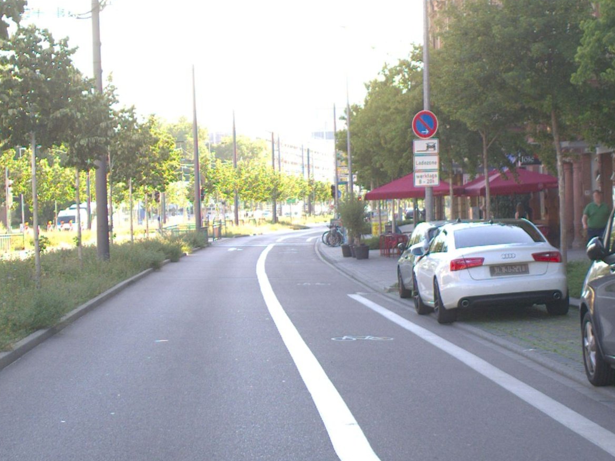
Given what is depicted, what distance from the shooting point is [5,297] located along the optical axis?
22.4 meters

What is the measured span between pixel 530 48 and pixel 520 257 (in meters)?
9.65

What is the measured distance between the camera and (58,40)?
111 ft

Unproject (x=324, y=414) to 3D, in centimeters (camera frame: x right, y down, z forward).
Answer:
(13, 136, 1340)

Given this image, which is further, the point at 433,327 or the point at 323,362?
the point at 433,327

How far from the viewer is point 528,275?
991 inches

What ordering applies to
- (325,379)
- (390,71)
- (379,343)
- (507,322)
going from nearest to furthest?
1. (325,379)
2. (379,343)
3. (507,322)
4. (390,71)

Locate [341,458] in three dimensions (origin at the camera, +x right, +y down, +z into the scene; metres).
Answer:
(0.21, 1.39, 11.02)

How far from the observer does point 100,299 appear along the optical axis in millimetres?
28554

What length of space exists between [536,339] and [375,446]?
8.85 metres

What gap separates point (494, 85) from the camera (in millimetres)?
35044

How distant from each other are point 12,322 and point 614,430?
35.5 feet

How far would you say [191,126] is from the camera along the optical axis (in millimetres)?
74048

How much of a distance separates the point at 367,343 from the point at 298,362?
8.30ft

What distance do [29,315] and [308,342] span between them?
4220mm

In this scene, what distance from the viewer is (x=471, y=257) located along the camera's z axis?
25405 mm

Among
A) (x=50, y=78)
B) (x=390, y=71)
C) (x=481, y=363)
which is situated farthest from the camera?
(x=390, y=71)

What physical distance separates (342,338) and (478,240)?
17.0 feet

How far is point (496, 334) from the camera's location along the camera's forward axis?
2179cm

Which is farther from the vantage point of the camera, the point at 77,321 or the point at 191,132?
the point at 191,132

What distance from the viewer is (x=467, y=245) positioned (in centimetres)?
2556

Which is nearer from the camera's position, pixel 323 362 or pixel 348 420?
pixel 348 420

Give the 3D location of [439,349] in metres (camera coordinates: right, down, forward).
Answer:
(1.41, 1.27, 19.30)
